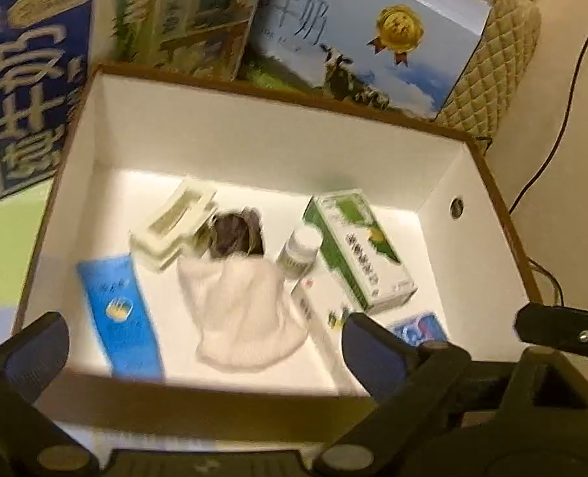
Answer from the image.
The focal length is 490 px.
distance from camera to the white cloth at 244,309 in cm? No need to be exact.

33 cm

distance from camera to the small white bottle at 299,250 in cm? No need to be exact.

39 cm

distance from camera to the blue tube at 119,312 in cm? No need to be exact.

34 cm

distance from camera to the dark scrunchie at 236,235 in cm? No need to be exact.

36 cm

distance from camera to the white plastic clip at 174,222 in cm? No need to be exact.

39 cm

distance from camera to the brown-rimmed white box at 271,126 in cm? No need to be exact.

41 cm

